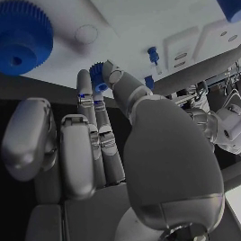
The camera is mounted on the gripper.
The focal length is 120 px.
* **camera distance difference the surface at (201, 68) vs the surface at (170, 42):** 19.1 cm
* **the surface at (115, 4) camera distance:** 7.8 cm
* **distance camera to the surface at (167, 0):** 8.2 cm
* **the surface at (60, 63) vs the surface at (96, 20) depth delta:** 3.6 cm
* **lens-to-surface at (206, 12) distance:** 9.9 cm
